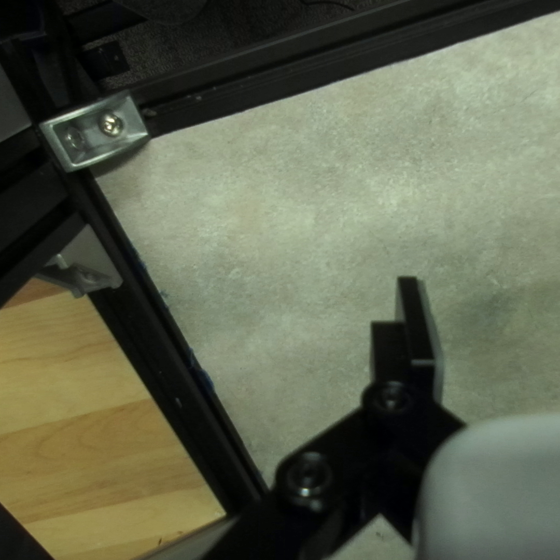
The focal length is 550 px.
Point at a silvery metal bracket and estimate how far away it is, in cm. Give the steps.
Position in the image: (92, 130)
Edges: (52, 149), (140, 113)
Size in pixels = sqrt((140 - 52)^2 + (149 - 113)^2) = 95 px
True size ≈ 3.5 cm
Depth = focal length * true size / size in pixels = 550 * 3.5 / 95 = 20.3 cm
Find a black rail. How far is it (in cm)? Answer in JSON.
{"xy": [364, 52], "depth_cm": 20.9}
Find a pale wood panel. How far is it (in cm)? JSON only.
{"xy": [83, 416], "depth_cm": 29.9}
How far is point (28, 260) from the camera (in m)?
0.181
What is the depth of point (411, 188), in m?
0.236
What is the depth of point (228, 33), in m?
1.020
